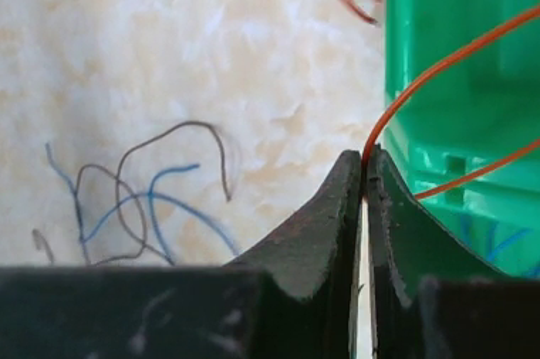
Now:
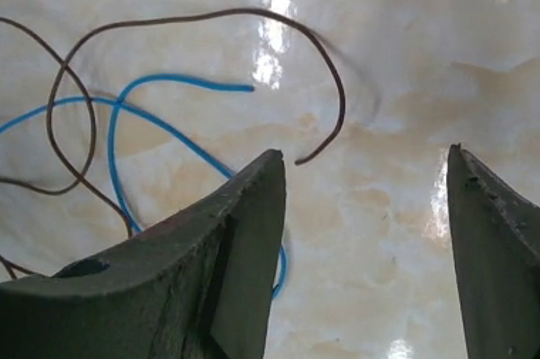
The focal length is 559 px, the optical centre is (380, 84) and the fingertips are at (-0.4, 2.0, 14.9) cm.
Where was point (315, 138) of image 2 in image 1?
[231, 184]
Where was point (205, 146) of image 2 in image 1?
[191, 206]
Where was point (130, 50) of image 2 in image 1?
[147, 163]
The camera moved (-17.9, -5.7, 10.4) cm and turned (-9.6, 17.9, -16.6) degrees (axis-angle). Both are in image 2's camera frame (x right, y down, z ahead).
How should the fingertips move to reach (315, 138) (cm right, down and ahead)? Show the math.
In image 1: (231, 184)
Lens distortion: small
Corrected for the turn = (231, 184) rotated by (9.6, -17.9, 16.6) degrees = (11, 17)
Disparity in x = 11 − 315 = -304 px
Pixels from centre = 11 − 380 = -369 px
Depth = (focal length × move right − pixels from centre × move ahead) ÷ disparity = (559 × (-17.9) − (-369) × 10.4) ÷ (-304) = (-10006.1 − (-3837.6)) ÷ (-304) = -6168.5 ÷ (-304) = 20.3 cm
Right of the camera = (x − centre x) × depth ÷ focal length = (315 − 380) × 20.3 ÷ 559 = -2.4 cm
Down from the camera = (y − centre y) × depth ÷ focal length = (138 − 84) × 20.3 ÷ 559 = 2.0 cm
From the fingertips = (right, down, depth) − fingertips = (-2.4, 2.0, 20.3) − (-0.4, 2.0, 14.9) = (-2.0, 0.0, 5.4) cm
Would closing now pinch that exact spot? no
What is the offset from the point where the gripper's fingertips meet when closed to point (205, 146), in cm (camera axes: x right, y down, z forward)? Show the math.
In image 1: (191, 206)
Lens distortion: small
Corrected for the turn = (191, 206) rotated by (9.6, -17.9, 16.6) degrees = (-47, 28)
Disparity in x = -47 − 205 = -252 px
Pixels from centre = -47 − 380 = -427 px
Depth = (focal length × move right − pixels from centre × move ahead) ÷ disparity = (559 × (-17.9) − (-427) × 10.4) ÷ (-252) = (-10006.1 − (-4440.8)) ÷ (-252) = -5565.3 ÷ (-252) = 22.1 cm
Right of the camera = (x − centre x) × depth ÷ focal length = (205 − 380) × 22.1 ÷ 559 = -6.9 cm
Down from the camera = (y − centre y) × depth ÷ focal length = (146 − 84) × 22.1 ÷ 559 = 2.5 cm
From the fingertips = (right, down, depth) − fingertips = (-6.9, 2.5, 22.1) − (-0.4, 2.0, 14.9) = (-6.5, 0.5, 7.2) cm
Would closing now pinch that exact spot? no
